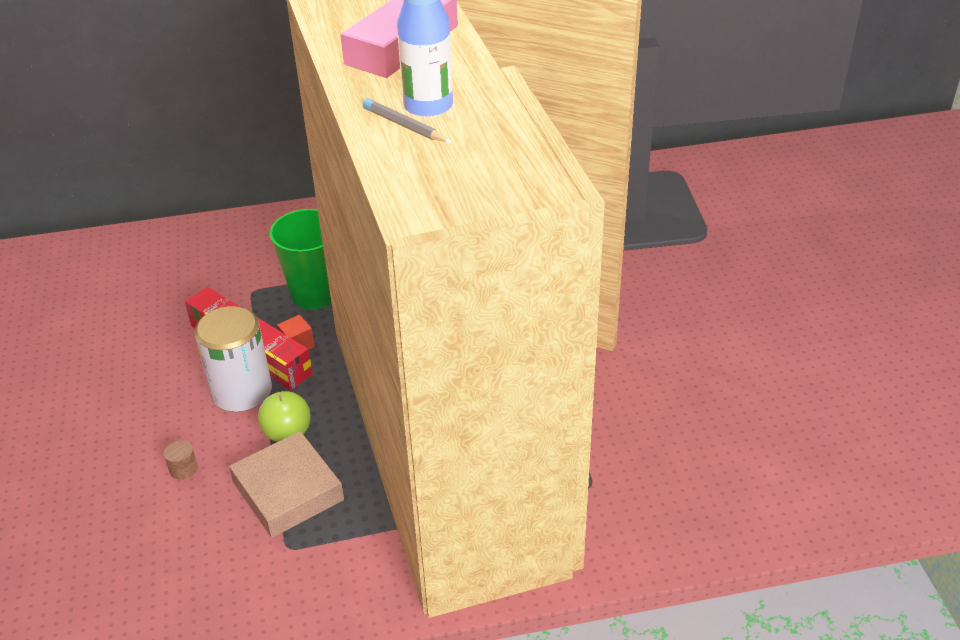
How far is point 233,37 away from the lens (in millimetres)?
1607

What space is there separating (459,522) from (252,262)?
65.5 cm

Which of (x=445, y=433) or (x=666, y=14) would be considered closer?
(x=445, y=433)

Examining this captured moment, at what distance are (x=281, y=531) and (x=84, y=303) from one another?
49.9 cm

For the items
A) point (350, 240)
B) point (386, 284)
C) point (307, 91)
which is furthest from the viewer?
point (307, 91)

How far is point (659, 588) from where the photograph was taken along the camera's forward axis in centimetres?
116.4

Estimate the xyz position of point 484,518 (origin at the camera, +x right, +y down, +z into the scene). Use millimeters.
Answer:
(4, 186, 1067)

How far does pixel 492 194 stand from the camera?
877 mm

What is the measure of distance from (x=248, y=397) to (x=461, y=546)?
38.8 centimetres

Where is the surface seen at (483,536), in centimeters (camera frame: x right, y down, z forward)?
(0.3, 20.6, 108.4)

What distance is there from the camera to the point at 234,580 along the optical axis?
1.184 metres

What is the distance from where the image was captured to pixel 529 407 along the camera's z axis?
0.986 m

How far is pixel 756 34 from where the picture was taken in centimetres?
147.0

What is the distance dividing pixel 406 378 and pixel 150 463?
1.693 feet

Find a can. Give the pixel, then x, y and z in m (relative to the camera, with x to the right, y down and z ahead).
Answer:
(233,358), at (-0.282, 0.044, 1.303)

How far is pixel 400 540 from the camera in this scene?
121.7 cm

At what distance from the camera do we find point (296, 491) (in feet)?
4.042

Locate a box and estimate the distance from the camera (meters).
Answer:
[286,483], 1.241 meters

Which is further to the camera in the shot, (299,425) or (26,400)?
(26,400)
